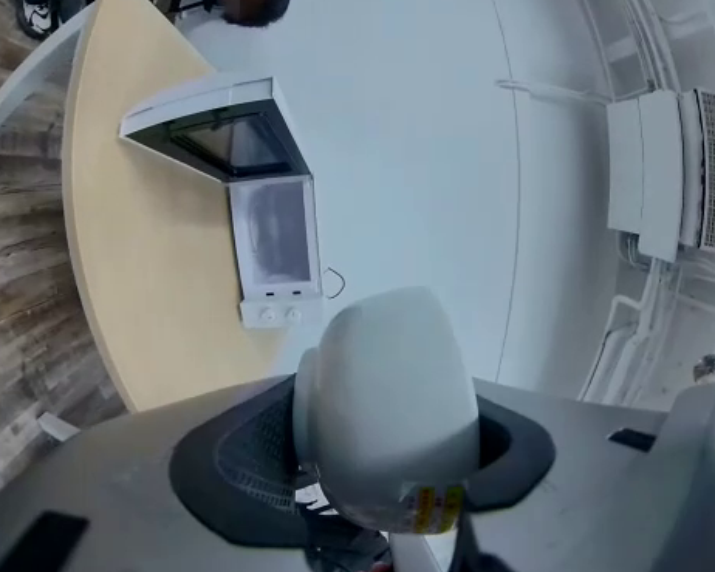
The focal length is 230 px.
From where this photo was taken, how far away is the spot at 423,260 in cm?
roughly 120.2 centimeters
From where this photo was taken, how far away is the spot at 452,224 in cm?
roughly 114.6 centimeters
From where this photo was taken, how far away is the spot at 376,215 in cm?
roughly 109.9 centimeters
From where this photo was taken, how far away is the spot at 496,294 in cm?
roughly 132.0 centimeters
From where this photo was taken, how far away is the spot at 526,164 in cm?
roughly 105.5 centimeters
